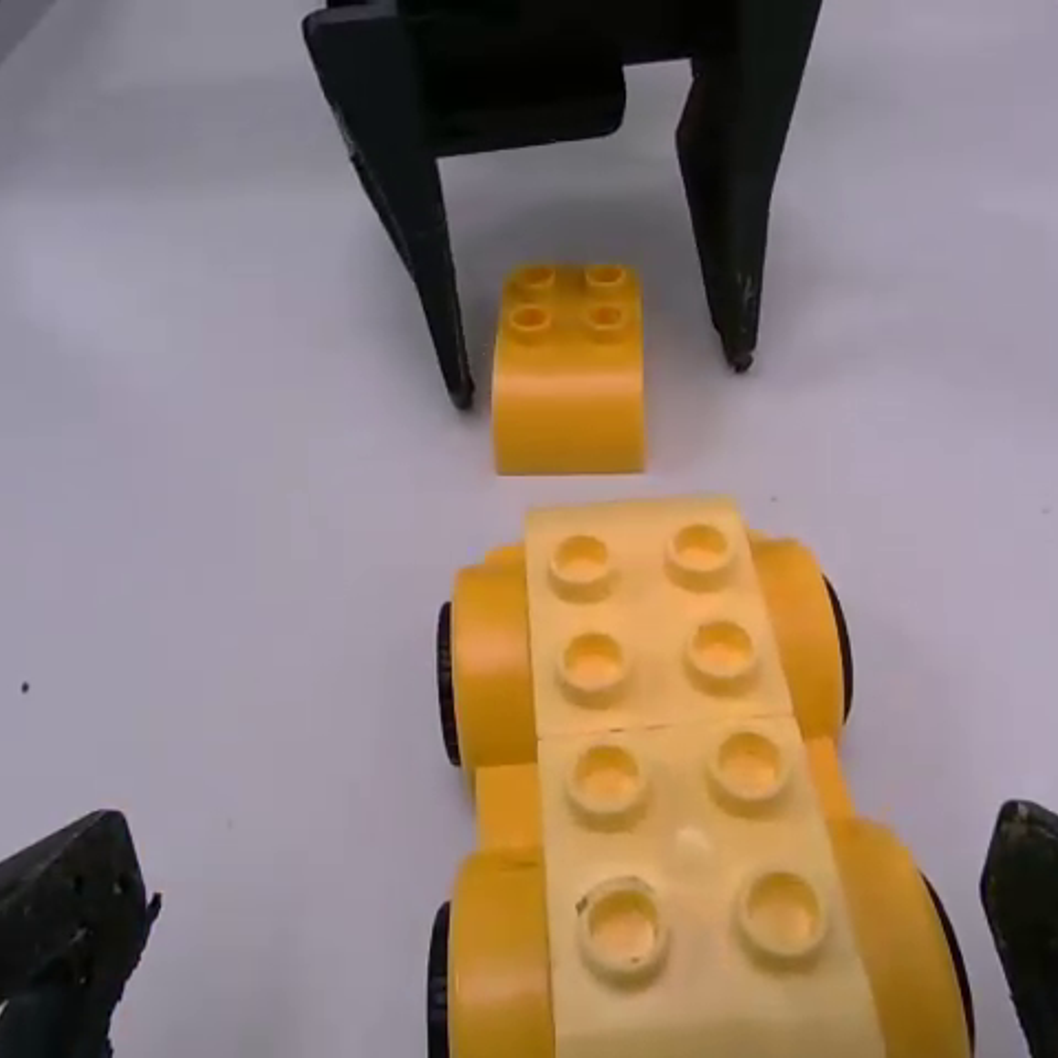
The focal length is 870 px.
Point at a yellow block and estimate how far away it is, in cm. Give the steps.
Pixel: (567, 364)
Edge pixels: (494, 369), (642, 369)
Size in the image = 642 - 494 = 148 px
True size ≈ 3.1 cm
Distance = focal length · true size / size in the image = 870 · 3.1 / 148 = 18.2 cm
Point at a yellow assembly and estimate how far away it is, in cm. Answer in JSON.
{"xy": [675, 891], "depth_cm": 9.2}
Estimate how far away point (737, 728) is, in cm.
10.1
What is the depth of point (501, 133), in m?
0.224
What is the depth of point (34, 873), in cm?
7.7
